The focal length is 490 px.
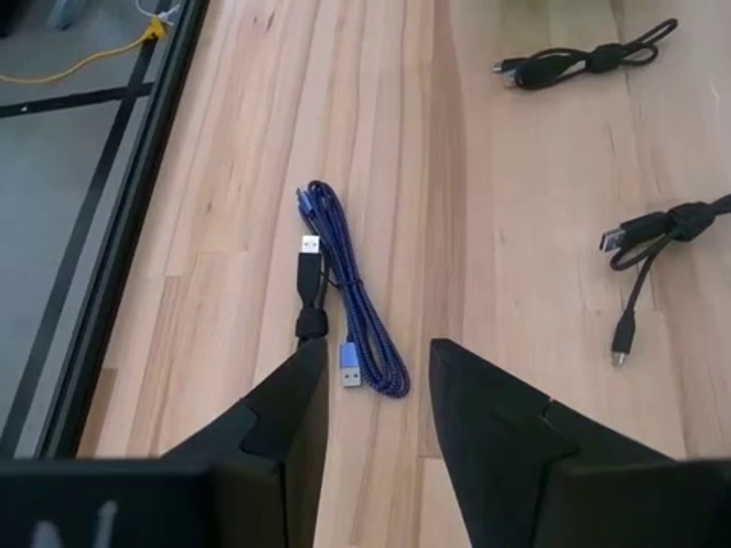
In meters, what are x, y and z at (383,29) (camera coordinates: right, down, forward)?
(0.015, -0.221, 0.448)

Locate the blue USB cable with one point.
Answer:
[349, 297]

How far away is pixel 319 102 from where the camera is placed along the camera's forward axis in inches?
16.90

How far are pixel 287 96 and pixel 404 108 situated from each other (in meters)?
0.113

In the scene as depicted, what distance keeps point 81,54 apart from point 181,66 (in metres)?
2.080

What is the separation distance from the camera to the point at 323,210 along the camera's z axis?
36.4 centimetres

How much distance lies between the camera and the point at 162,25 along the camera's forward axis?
201.0cm

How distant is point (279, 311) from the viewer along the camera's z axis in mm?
353

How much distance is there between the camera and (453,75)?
405mm

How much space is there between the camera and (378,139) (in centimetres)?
39.6

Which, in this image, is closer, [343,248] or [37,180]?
[343,248]

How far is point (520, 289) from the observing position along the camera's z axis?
31.8 centimetres

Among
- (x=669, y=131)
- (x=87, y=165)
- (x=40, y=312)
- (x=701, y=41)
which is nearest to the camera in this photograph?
(x=669, y=131)

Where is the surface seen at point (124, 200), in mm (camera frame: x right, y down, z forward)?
(-211, -65, 418)

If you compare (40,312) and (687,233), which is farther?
(40,312)

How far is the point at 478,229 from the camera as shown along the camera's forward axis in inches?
13.47

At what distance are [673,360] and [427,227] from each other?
0.548 feet

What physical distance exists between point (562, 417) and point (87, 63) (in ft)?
8.238
